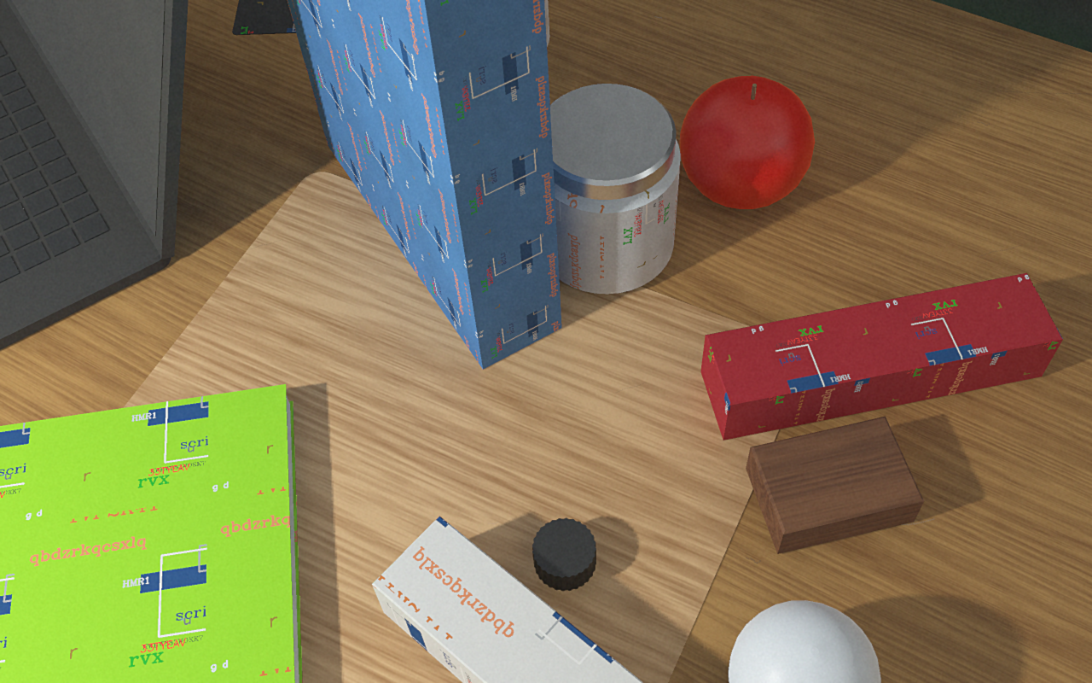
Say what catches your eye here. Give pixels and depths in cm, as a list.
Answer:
- cap (564, 554): 58.6 cm
- jar (613, 187): 61.6 cm

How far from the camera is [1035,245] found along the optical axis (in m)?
0.70

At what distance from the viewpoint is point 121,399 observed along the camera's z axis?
0.67 meters

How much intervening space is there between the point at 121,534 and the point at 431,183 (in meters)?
0.24

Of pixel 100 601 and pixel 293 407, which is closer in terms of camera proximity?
pixel 100 601

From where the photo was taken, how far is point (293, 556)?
604 millimetres

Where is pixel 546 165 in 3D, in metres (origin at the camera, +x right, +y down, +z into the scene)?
(0.000, -0.084, 0.565)

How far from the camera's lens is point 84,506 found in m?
0.61

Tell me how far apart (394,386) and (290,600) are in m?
0.14

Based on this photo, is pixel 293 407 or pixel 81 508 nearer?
pixel 81 508

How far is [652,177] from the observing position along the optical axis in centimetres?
62.1

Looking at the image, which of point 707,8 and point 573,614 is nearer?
point 573,614

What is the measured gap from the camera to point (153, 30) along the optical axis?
623 mm

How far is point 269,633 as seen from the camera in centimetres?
56.8

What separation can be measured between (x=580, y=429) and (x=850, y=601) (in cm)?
16.5

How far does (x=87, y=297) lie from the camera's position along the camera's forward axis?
2.293 feet

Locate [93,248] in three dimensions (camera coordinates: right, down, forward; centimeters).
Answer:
(-27.3, -5.6, 71.6)

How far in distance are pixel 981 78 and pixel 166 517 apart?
1.887 ft
